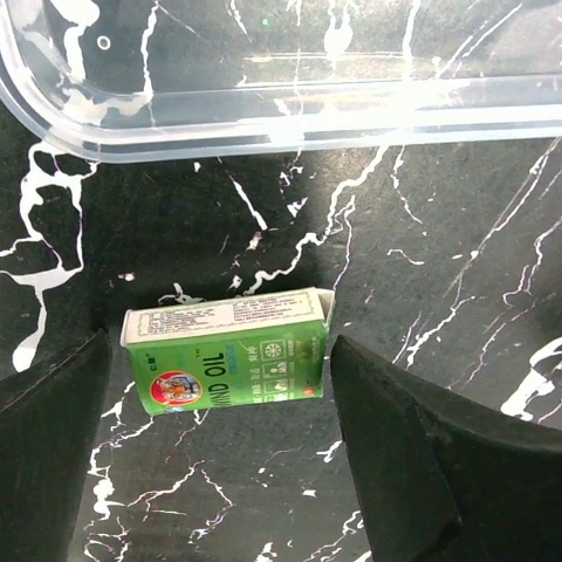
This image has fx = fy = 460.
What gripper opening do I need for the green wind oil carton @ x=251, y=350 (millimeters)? 32
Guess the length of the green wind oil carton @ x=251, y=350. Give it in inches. 2.2
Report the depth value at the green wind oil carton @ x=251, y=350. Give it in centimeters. 12.7
